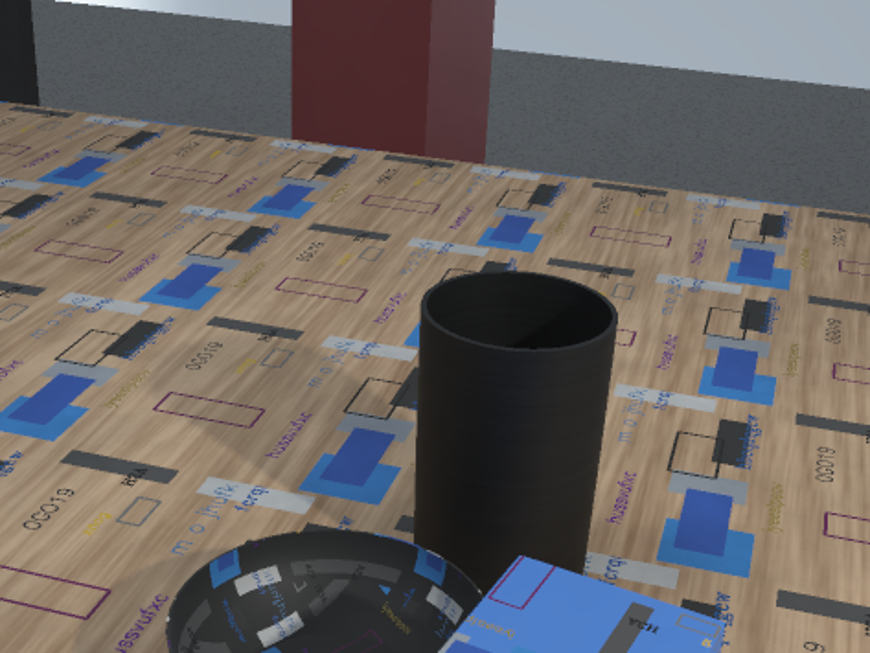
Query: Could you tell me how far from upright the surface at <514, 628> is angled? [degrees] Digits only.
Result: 90
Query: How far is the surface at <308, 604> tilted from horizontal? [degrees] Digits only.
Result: 40
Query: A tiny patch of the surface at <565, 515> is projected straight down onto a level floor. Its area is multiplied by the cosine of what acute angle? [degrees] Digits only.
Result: 89
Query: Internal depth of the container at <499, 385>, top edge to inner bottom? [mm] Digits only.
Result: 119
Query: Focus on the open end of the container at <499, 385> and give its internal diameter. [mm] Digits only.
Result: 77
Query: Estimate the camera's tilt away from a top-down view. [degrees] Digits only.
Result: 65
